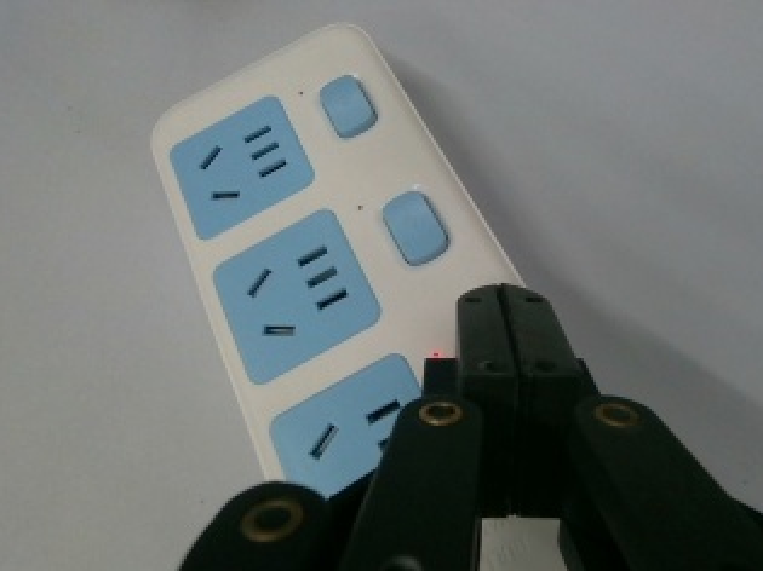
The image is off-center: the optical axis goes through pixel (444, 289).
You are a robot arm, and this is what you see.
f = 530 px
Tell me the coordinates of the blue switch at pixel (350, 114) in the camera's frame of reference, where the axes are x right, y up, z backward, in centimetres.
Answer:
[-2.5, 4.6, -13.7]
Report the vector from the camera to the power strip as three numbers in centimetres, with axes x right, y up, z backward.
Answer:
[-2.5, 1.1, -12.6]
